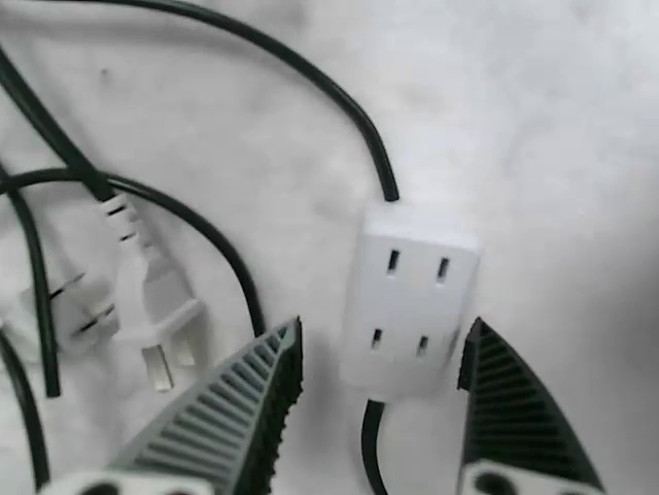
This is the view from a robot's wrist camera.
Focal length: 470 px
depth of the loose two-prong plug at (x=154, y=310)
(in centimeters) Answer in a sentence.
Along the camera's viewing axis, the loose two-prong plug at (x=154, y=310) is 12.9 centimeters out.
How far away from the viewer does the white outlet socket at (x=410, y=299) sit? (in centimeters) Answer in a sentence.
From where the picture was taken, the white outlet socket at (x=410, y=299) is about 12.7 centimeters away.
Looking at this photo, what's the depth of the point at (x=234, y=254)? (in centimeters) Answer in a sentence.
From the lens, the point at (x=234, y=254) is about 12.6 centimeters away.
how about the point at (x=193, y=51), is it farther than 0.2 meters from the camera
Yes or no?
no
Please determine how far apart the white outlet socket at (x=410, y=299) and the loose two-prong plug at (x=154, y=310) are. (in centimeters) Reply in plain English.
Straight-line distance, the white outlet socket at (x=410, y=299) to the loose two-prong plug at (x=154, y=310): 7.0 centimeters.
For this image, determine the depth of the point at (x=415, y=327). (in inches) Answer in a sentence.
Along the camera's viewing axis, the point at (x=415, y=327) is 5.1 inches out.
